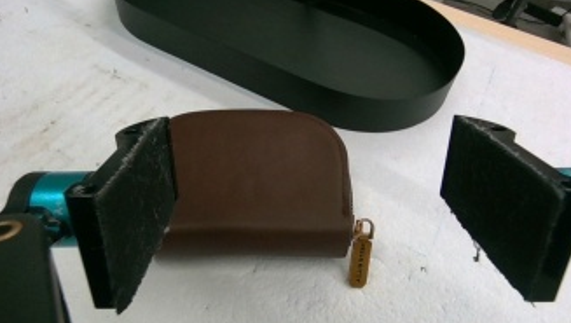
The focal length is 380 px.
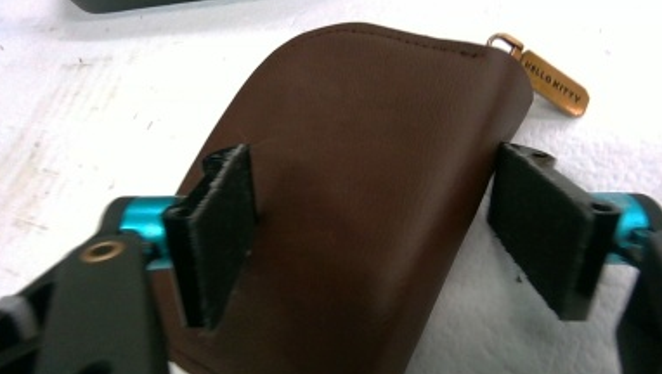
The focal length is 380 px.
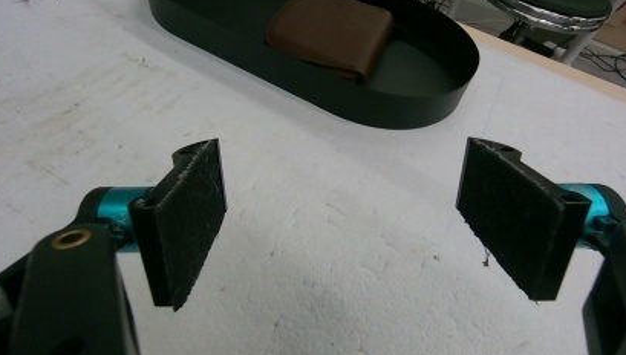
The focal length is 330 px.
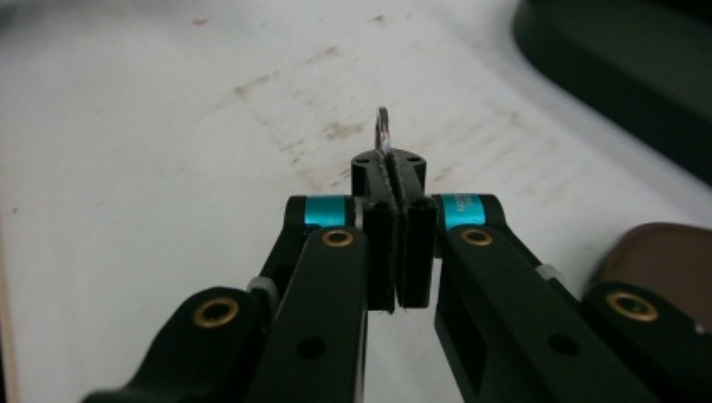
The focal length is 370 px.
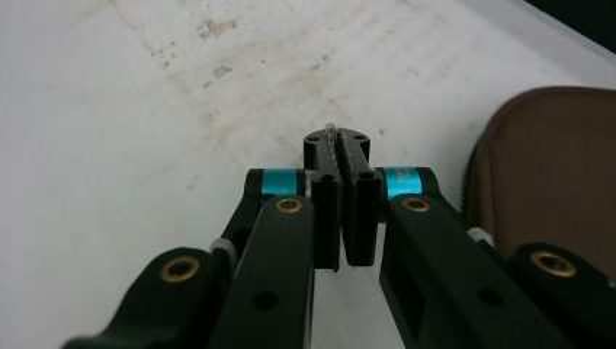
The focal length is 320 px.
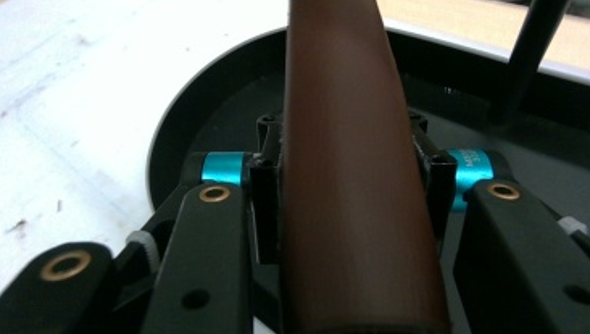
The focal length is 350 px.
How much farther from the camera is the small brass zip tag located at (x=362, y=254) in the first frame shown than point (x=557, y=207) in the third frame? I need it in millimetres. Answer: 108 millimetres
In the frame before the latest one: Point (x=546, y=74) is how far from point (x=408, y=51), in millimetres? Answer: 60 millimetres
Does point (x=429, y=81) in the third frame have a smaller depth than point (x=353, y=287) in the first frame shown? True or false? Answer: False
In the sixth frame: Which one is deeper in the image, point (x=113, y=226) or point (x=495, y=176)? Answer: Point (x=113, y=226)
